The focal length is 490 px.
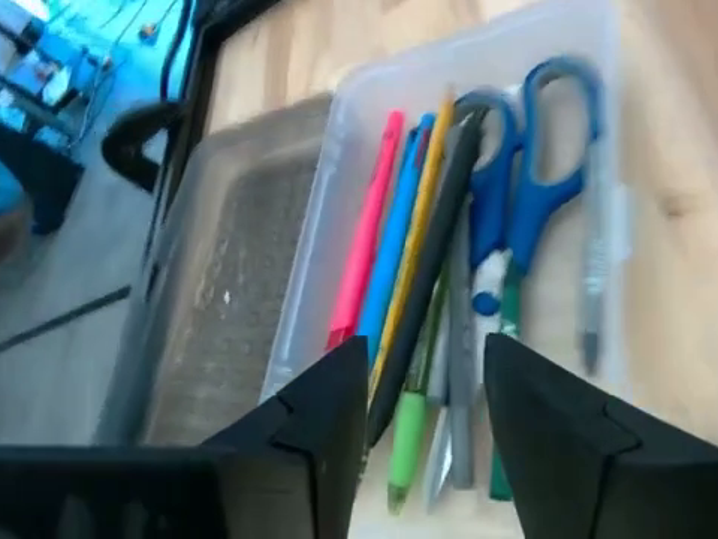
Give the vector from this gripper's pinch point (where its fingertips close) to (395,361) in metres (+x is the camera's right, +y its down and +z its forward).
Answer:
(-0.001, 0.017, 0.084)

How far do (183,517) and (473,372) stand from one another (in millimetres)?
156

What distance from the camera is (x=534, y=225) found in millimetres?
189

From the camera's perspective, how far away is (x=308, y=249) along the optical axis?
0.222m

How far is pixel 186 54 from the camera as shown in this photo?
46.3 cm

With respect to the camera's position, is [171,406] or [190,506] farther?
[171,406]

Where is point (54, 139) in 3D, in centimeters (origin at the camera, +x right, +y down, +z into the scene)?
(-188.6, -80.4, 309.7)

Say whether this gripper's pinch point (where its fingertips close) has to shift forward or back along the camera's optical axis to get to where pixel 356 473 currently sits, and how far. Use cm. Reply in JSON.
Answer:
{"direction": "back", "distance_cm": 1.9}

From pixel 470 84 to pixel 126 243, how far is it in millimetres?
2303

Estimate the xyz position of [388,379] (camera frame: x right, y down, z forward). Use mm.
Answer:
(12, 44, 192)

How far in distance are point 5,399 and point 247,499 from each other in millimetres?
2908

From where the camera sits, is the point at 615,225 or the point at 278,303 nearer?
the point at 615,225

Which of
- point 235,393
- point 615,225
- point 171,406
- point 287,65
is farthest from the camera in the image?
point 287,65

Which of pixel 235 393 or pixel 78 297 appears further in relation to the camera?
pixel 78 297

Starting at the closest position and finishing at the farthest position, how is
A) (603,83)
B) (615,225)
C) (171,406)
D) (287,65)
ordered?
(615,225) < (603,83) < (171,406) < (287,65)

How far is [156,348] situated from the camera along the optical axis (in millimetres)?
305

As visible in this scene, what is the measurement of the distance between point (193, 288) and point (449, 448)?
21.0 cm

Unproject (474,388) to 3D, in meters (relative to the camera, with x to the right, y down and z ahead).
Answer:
(0.043, 0.044, 0.178)

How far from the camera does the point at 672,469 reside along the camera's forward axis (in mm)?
46

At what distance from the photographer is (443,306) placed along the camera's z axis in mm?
193

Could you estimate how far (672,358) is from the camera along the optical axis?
15.2cm

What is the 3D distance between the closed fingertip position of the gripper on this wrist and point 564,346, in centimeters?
8.6

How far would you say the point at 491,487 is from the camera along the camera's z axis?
0.161 meters

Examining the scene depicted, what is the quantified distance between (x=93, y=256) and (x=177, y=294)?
2.386 m

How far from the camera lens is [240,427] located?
0.066m

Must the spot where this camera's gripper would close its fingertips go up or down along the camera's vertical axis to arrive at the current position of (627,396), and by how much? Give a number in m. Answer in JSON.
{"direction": "down", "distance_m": 0.022}

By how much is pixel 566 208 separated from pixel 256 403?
0.173 m
